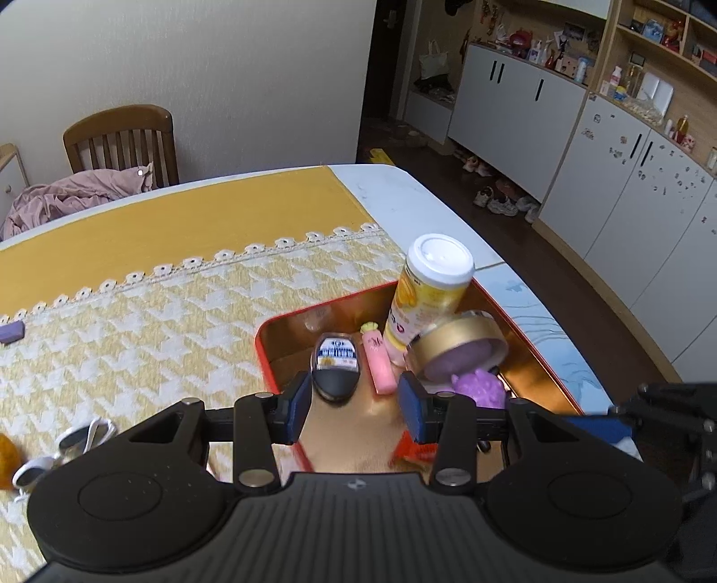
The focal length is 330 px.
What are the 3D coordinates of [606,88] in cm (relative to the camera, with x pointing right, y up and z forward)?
(136.3, 114.6, 115.6)

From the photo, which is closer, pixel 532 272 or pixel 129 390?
pixel 129 390

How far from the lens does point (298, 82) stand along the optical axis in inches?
38.35

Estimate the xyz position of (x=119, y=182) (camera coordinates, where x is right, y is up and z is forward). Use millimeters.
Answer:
(-621, 307, 684)

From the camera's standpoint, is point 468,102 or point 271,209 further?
point 468,102

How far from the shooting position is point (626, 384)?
1.170 metres

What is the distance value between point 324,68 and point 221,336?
3.554ft

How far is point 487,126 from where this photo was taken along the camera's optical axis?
77.64 inches

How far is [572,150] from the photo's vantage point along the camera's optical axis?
57.32 inches

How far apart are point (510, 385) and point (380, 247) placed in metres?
0.210

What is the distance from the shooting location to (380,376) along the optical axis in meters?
0.251

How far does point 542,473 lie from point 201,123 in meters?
1.204

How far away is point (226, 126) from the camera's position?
38.49 inches

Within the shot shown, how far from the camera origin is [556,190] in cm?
165.8

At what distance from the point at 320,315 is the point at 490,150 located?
2280mm

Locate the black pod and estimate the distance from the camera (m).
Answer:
(335, 370), 0.247 m

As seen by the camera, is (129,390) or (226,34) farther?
(226,34)

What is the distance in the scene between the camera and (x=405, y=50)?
230.8 centimetres
